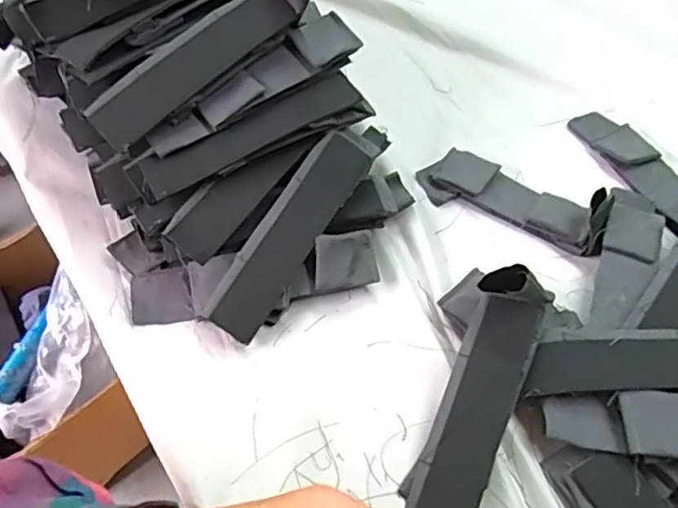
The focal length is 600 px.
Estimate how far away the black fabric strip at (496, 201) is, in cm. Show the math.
Edge pixels: (417, 172), (589, 233)
Physical size ≈ 16.7 cm
Apparent size = √((589 − 417)² + (233 − 172)²) = 182 px
Depth = focal length × physical size / apparent size = 600 × 16.7 / 182 = 55.1 cm
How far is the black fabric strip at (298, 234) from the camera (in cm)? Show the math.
Edge pixels: (356, 134), (223, 330)
Physical size ≈ 19.1 cm
Apparent size = √((356 − 223)² + (330 − 134)²) = 237 px
Depth = focal length × physical size / apparent size = 600 × 19.1 / 237 = 48.4 cm
